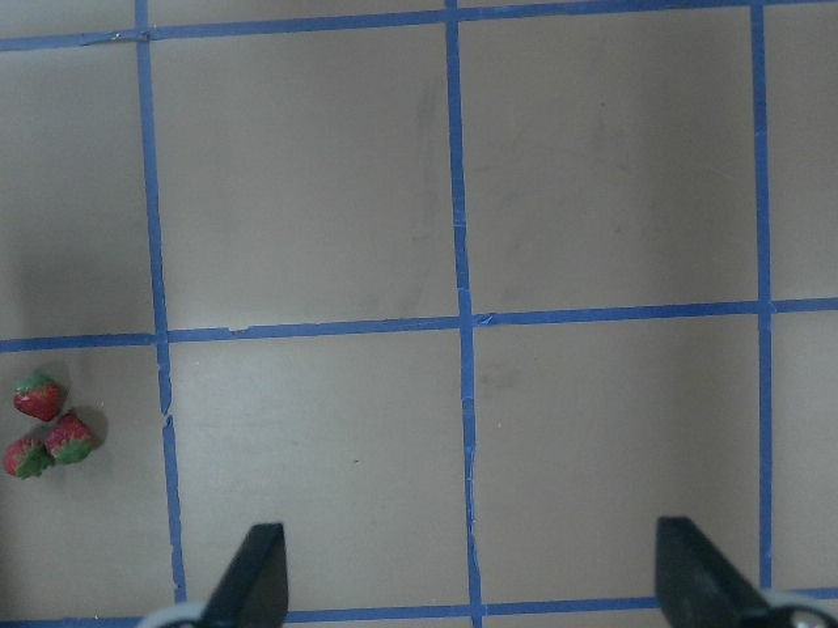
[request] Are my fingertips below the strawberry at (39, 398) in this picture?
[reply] yes
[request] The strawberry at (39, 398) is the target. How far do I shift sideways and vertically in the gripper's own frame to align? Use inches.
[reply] left 12.1, then down 1.5
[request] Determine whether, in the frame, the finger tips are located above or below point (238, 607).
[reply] above
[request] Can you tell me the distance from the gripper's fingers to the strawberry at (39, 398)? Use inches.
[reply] 17.0
